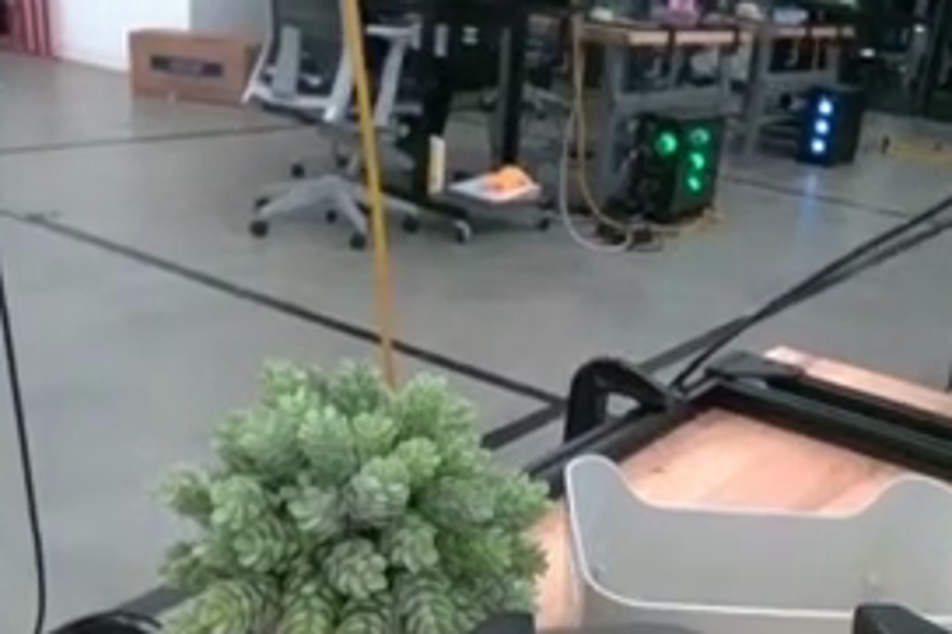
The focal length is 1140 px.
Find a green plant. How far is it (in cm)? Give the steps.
Position in the image: (365, 551)
Edge pixels: (176, 511), (540, 511)
Apparent size = 540 − 176 = 364 px
Actual size ≈ 13.6 cm
Distance = focal length × actual size ÷ apparent size = 1140 × 13.6 ÷ 364 = 42.6 cm
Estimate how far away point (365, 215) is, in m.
4.506
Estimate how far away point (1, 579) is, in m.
1.999
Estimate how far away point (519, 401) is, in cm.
306.4
